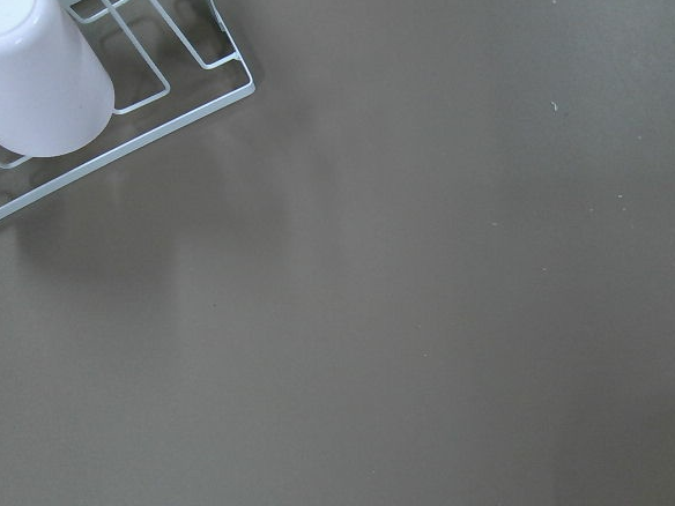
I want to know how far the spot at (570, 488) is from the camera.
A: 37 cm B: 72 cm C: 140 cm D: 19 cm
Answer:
A
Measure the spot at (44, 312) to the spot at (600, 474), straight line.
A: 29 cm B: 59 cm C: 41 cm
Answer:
C
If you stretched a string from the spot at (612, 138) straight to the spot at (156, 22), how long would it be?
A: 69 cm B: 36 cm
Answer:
B
